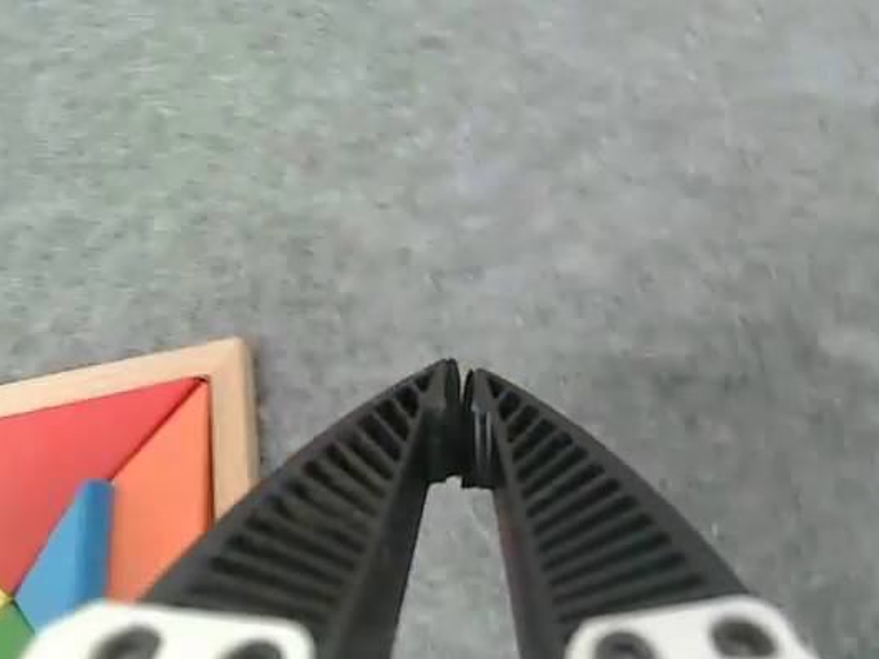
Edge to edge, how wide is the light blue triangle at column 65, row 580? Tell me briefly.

My estimate is 1.9 centimetres.

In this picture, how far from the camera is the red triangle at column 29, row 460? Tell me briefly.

20.5 centimetres or so.

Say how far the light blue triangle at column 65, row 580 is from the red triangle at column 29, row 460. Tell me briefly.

Estimated: 3.7 centimetres.

